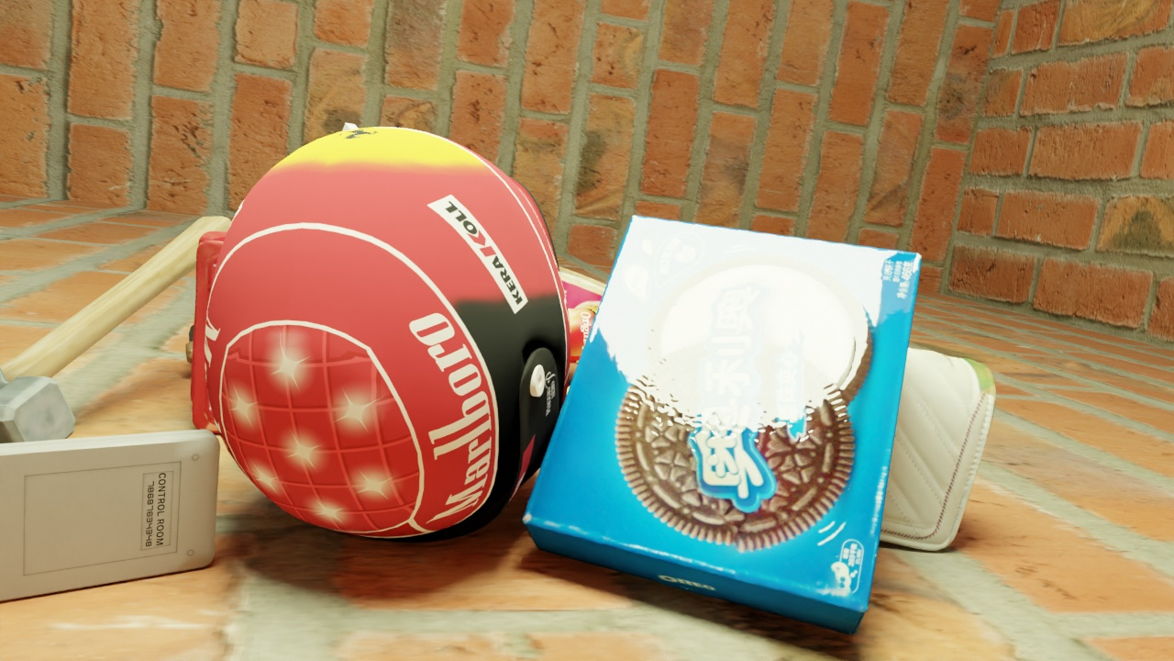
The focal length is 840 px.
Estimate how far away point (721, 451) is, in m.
0.50
